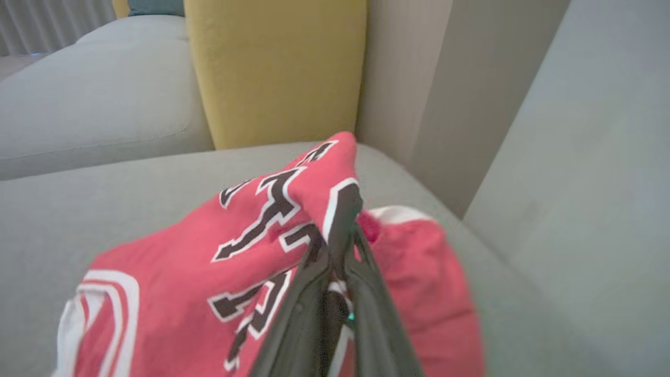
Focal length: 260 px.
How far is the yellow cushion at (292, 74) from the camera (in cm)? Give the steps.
True size ≈ 30.3 cm
Opposite edges: (196, 74), (363, 74)
Apparent size = 363 - 196 = 167 px
Depth = focal length × true size / apparent size = 260 × 30.3 / 167 = 47.2 cm
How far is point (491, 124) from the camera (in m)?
0.489
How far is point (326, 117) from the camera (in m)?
0.528
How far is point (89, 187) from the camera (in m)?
0.299
